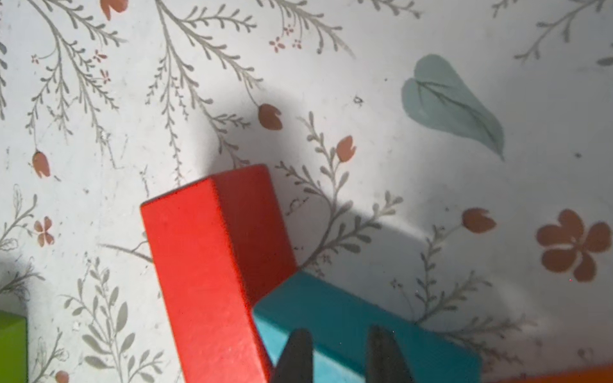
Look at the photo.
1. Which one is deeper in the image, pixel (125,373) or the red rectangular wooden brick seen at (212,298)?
pixel (125,373)
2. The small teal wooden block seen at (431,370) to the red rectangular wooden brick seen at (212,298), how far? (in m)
0.058m
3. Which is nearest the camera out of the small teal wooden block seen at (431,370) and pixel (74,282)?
the small teal wooden block seen at (431,370)
